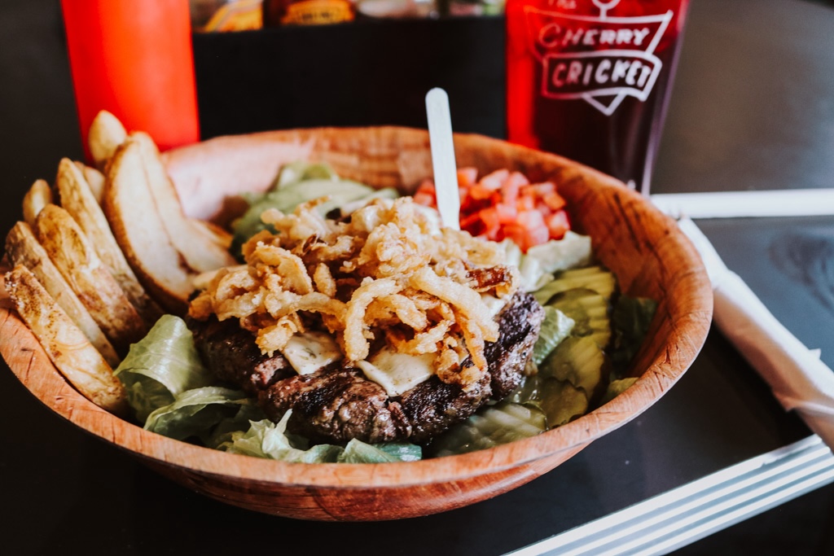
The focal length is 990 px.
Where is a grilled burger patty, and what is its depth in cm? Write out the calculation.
Pixel: (361, 396)
Edge pixels: (221, 379), (521, 379)
Apparent size = 521 - 221 = 300 px
Real size ≈ 11.0 cm
Distance from the camera = focal length * real size / apparent size = 990 * 11.0 / 300 = 36.3 cm
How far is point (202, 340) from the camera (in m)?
0.393
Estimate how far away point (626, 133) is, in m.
0.528
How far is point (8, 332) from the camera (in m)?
0.362
